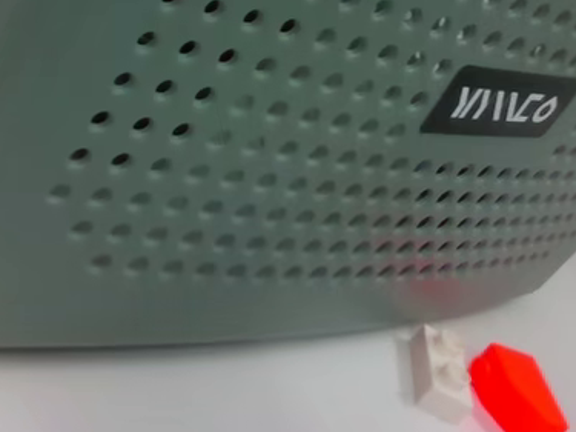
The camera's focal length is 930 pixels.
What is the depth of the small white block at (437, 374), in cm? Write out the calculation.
Actual size ≈ 1.9 cm
Edges: (412, 379), (465, 369)
Size in pixels = √((465 − 412)² + (379 − 369)²) = 54 px
Distance from the camera = focal length × actual size / size in pixels = 930 × 1.9 / 54 = 32.7 cm
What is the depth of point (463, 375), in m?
0.314
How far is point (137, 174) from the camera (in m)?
0.202
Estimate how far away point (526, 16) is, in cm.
22.7
